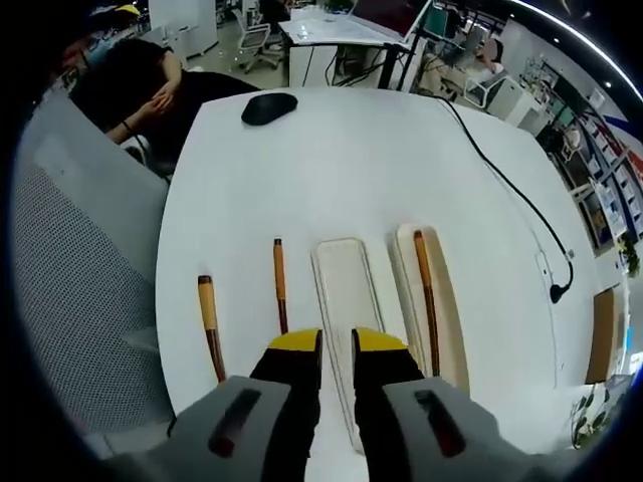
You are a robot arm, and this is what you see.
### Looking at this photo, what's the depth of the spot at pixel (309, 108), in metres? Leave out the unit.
0.32

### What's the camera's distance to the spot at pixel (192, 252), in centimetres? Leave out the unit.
20

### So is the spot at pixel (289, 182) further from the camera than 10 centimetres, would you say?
yep

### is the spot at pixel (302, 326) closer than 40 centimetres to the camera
yep

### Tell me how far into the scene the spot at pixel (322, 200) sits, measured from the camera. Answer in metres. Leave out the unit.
0.24

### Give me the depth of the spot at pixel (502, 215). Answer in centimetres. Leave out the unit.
27

